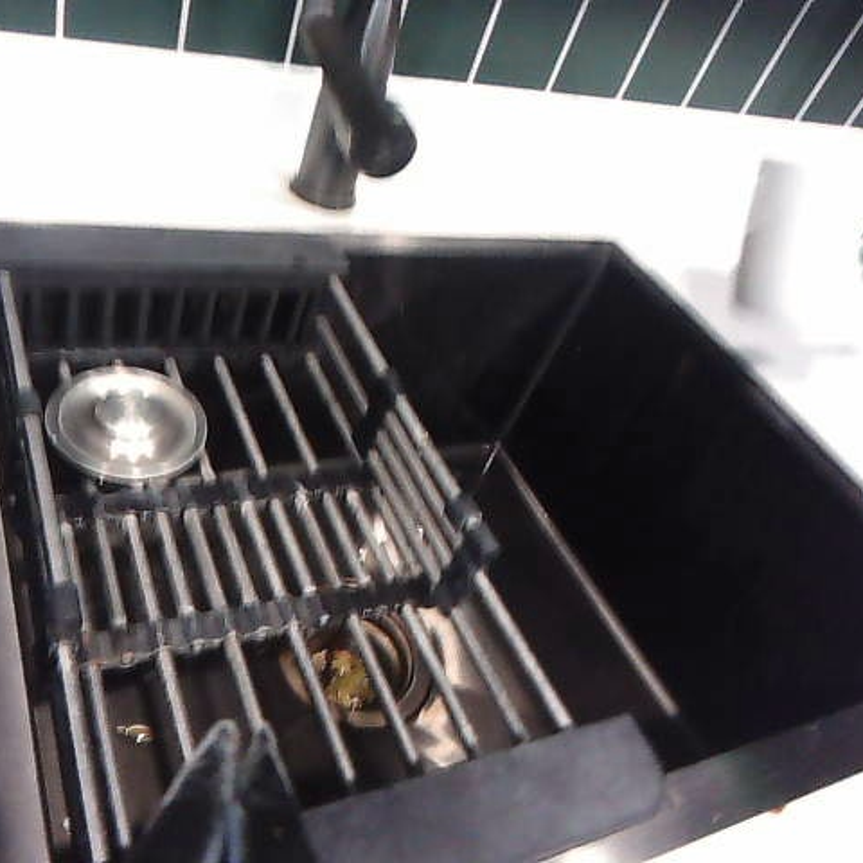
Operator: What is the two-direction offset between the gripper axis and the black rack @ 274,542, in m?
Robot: The gripper should go 0.020 m left and 0.187 m down.
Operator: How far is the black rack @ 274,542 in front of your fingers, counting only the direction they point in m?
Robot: About 0.295 m along the axis.
